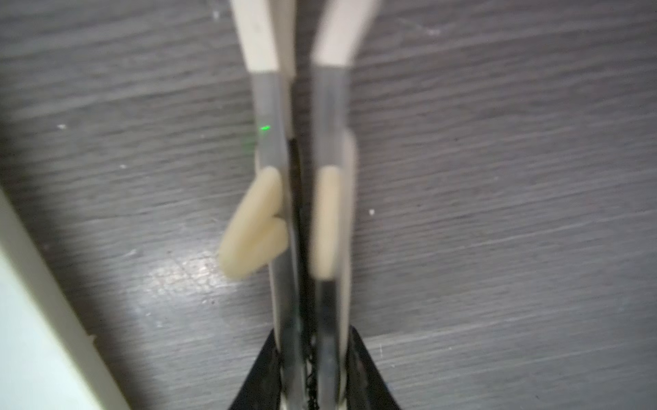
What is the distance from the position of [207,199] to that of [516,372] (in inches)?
6.43

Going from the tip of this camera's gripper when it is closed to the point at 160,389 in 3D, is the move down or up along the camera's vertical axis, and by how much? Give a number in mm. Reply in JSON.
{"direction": "down", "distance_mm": 24}

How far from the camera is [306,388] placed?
0.250ft

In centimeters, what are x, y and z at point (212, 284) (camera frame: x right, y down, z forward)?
(-3.8, 2.7, 8.6)

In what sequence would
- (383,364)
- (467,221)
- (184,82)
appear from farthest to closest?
1. (383,364)
2. (467,221)
3. (184,82)

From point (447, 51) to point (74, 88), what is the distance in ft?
0.348

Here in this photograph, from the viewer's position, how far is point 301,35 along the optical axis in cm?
6.3

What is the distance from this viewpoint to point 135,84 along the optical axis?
0.064 meters

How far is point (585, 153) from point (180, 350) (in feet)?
0.550

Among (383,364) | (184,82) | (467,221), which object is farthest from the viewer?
(383,364)

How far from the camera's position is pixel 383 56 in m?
0.067

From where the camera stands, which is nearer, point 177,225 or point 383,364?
point 177,225

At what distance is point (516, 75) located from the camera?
0.234 ft

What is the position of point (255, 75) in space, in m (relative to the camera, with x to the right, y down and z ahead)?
(-0.017, -0.035, 0.065)

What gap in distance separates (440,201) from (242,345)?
0.311 feet

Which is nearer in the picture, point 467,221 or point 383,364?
point 467,221

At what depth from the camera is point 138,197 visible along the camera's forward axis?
7.4 cm

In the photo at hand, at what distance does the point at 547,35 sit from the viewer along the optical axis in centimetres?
6.8

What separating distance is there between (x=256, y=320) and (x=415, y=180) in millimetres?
79

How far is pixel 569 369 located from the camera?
117mm

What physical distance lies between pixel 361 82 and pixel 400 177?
0.031 meters

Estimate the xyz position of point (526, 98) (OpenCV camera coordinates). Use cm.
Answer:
(6.8, -3.3, 7.4)

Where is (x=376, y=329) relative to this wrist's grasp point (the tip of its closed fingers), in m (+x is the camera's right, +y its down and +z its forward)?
(0.028, -0.001, 0.005)

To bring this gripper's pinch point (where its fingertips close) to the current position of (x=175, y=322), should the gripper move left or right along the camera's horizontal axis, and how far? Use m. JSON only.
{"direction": "left", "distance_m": 0.053}

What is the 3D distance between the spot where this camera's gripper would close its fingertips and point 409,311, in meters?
0.043

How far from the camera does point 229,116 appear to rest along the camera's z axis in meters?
0.069

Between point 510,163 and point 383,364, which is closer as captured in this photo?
point 510,163
